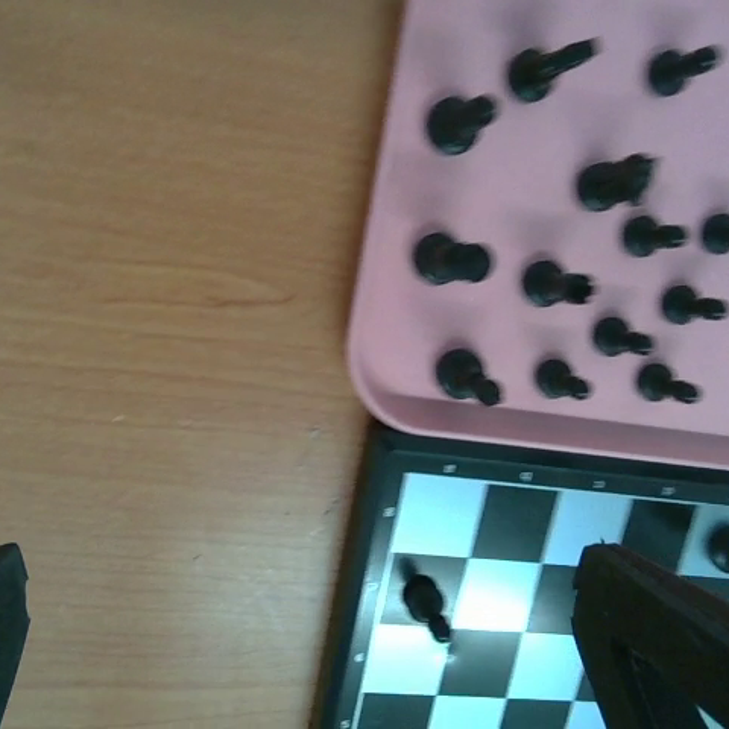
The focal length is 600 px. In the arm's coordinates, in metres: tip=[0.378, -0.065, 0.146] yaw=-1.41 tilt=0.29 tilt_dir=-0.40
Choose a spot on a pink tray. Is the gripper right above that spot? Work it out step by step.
Pink tray: at (503, 196)
Going straight down, the gripper lands at: (246, 393)
Error right in the picture: about 0.095 m
Error up in the picture: about 0.072 m
Picture right, in the arm's axes = (cos(yaw), sin(yaw)) = (cos(-1.41), sin(-1.41)) = (0.160, -0.987)
Picture up, in the arm's axes = (-sin(yaw), cos(yaw)) = (0.987, 0.160)
Move = error right * picture right + error up * picture up = 0.095 * (0.160, -0.987) + 0.072 * (0.987, 0.160) = (0.086, -0.082) m
Goal = tip + move = (0.378, -0.065) + (0.086, -0.082) = (0.464, -0.147) m
Length of the move = sqrt(0.086^2 + (-0.082)^2) = 0.119 m
Lined up (within 0.02 m)? 0.119 >= 0.02, so no
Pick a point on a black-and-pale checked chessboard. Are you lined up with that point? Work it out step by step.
Black-and-pale checked chessboard: at (492, 520)
Going straight down, the gripper lands at: (246, 393)
Error right in the picture: about 0.093 m
Error up in the picture: about -0.051 m
Picture right, in the arm's axes = (cos(yaw), sin(yaw)) = (cos(-1.41), sin(-1.41)) = (0.160, -0.987)
Picture up, in the arm's axes = (-sin(yaw), cos(yaw)) = (0.987, 0.160)
Move = error right * picture right + error up * picture up = 0.093 * (0.160, -0.987) + (-0.051) * (0.987, 0.160) = (-0.035, -0.100) m
Goal = tip + move = (0.378, -0.065) + (-0.035, -0.100) = (0.343, -0.165) m
Length of the move = sqrt((-0.035)^2 + (-0.100)^2) = 0.106 m
Lined up (within 0.02 m)? 0.106 >= 0.02, so no
